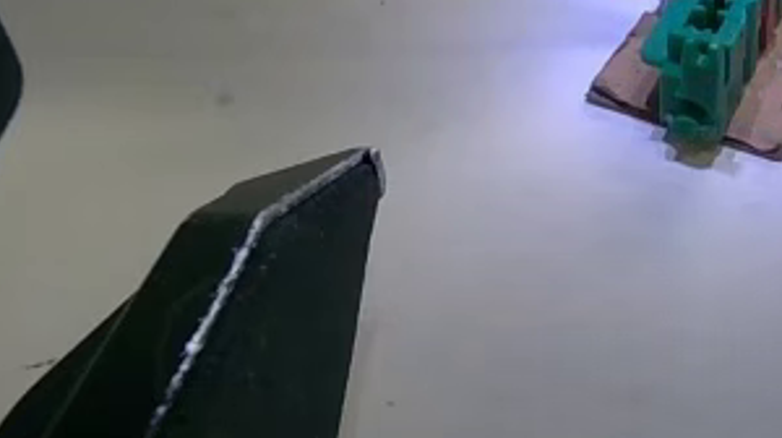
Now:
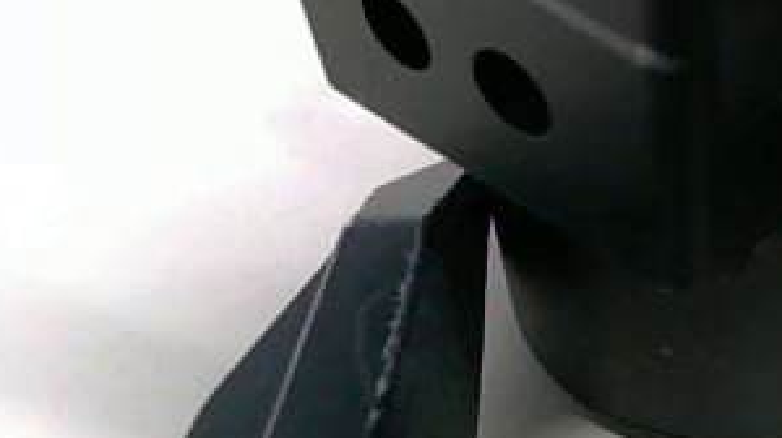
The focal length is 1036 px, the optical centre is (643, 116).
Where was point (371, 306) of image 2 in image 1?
on the gripper
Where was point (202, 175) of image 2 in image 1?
out of view
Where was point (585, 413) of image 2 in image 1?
out of view
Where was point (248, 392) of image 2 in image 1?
on the gripper
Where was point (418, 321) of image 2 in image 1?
on the gripper
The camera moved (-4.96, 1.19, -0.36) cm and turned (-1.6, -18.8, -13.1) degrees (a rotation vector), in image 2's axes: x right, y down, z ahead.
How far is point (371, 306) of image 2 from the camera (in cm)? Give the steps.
In image 1: it moves with the camera, so can't triangulate
Estimated depth ≈ 6.7 cm
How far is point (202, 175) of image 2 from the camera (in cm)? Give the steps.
In image 1: out of view, so can't triangulate
Estimated depth ≈ 12.5 cm
